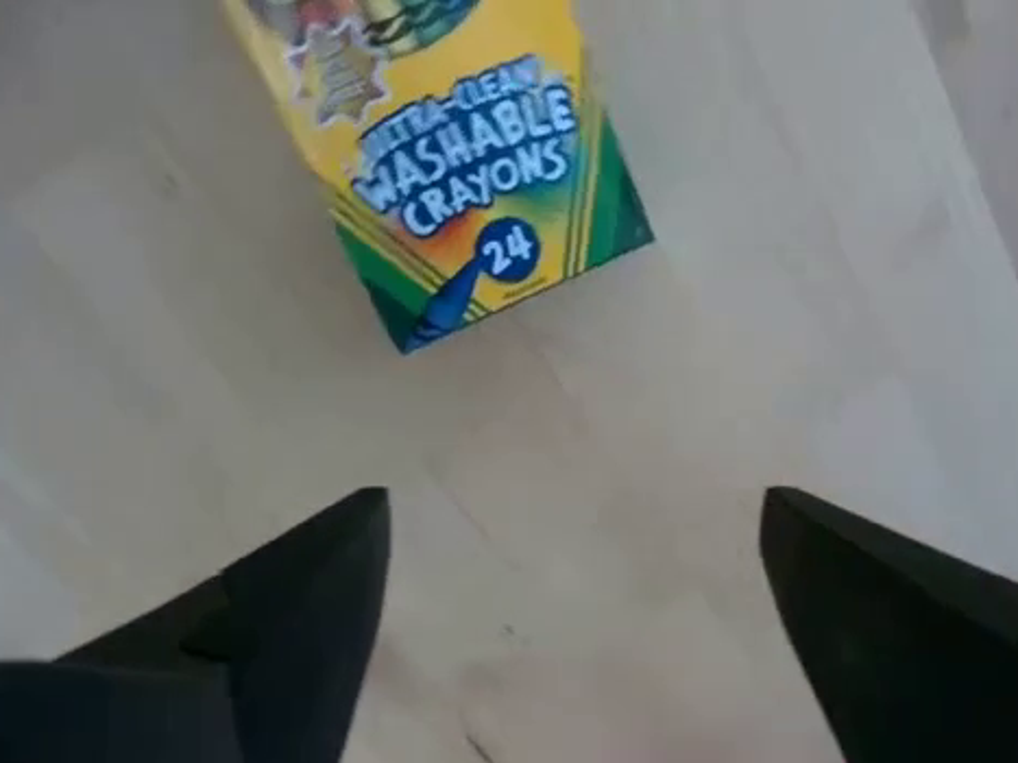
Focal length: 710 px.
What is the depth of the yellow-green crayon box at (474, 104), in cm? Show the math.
Real size ≈ 6.8 cm
Opposite edges: (318, 176), (586, 53)
Size in pixels = √((586 - 318)² + (176 - 53)²) = 295 px
Distance from the camera = focal length × real size / size in pixels = 710 × 6.8 / 295 = 16.4 cm
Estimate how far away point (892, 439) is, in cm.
23.6
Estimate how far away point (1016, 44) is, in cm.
20.1
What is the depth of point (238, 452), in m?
0.21
